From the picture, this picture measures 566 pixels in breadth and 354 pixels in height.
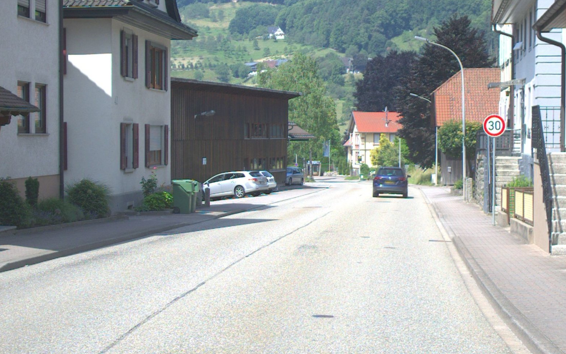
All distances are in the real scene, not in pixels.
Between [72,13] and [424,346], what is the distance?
24.0 m

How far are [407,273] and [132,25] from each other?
23431 mm

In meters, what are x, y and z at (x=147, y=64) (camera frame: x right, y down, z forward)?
(-4.55, -3.77, 41.88)

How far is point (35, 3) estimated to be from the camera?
3054cm

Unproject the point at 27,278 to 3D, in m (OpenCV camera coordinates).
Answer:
(-3.64, 1.43, 17.67)

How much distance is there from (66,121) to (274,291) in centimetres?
1842

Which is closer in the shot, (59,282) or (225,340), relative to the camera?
(225,340)

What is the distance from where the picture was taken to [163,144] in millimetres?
45120

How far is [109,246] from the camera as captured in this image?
24.8 metres

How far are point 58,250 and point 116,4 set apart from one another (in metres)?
17.7

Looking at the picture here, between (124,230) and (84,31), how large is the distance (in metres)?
12.5

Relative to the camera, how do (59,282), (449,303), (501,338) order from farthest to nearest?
(59,282) → (449,303) → (501,338)

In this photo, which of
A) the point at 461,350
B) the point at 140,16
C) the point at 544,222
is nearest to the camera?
the point at 461,350

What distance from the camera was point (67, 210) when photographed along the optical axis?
2971 centimetres

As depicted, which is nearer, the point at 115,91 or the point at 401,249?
the point at 401,249

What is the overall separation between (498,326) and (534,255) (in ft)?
28.0

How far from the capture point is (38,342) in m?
10.9

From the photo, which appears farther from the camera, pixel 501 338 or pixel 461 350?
pixel 501 338

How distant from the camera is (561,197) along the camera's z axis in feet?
69.4

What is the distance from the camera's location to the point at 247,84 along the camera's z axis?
3149 inches

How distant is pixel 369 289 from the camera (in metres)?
16.1

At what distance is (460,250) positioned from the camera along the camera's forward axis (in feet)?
81.0

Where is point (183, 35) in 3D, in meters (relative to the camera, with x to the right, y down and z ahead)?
(-3.70, -5.23, 46.25)
